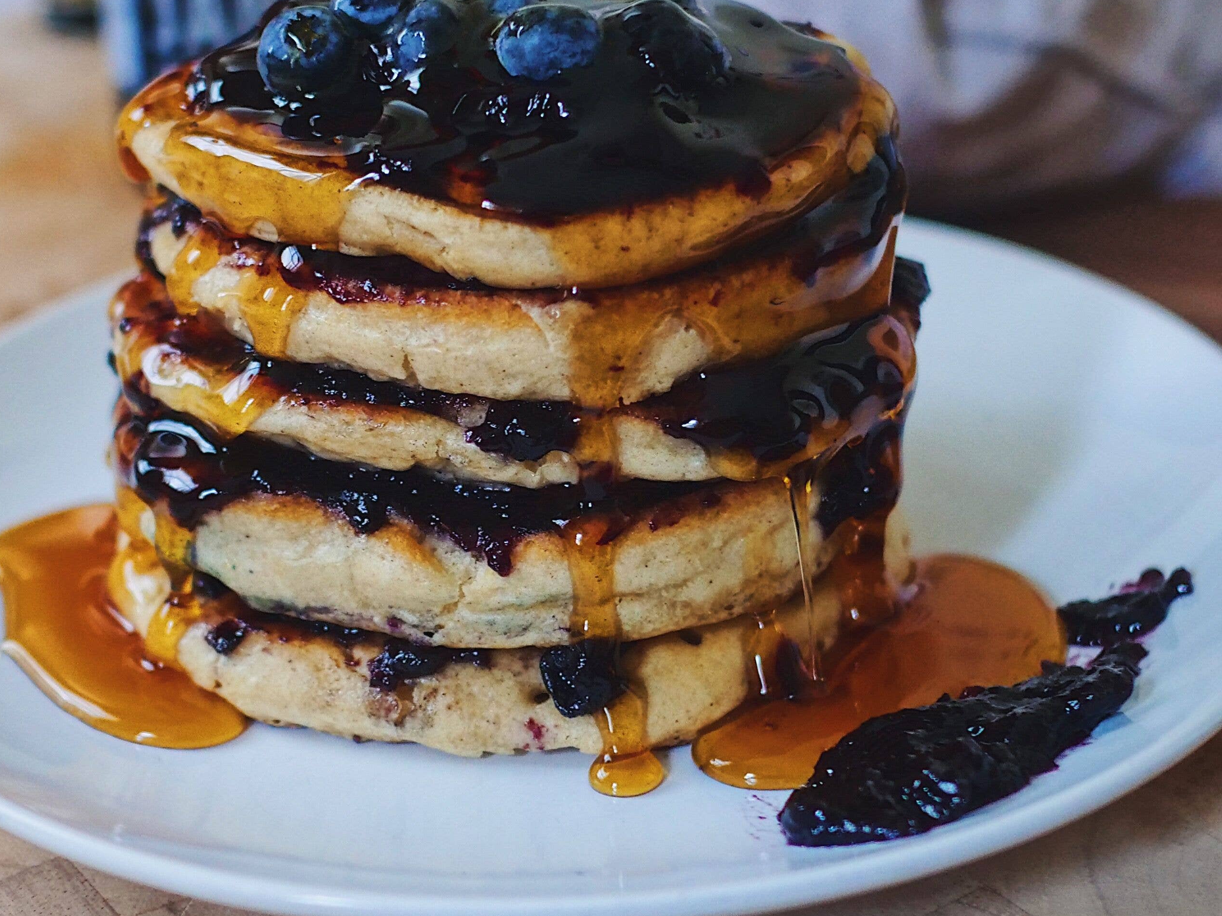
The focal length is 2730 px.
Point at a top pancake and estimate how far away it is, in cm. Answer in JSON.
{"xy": [523, 141], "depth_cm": 36.9}
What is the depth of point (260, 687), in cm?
39.2
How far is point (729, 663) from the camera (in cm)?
38.7
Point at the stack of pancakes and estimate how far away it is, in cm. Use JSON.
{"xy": [515, 358], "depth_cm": 37.0}
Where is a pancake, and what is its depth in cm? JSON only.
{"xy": [526, 434], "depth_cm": 37.2}
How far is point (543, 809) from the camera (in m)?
0.369
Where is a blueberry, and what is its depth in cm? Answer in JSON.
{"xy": [675, 45], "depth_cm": 37.3}
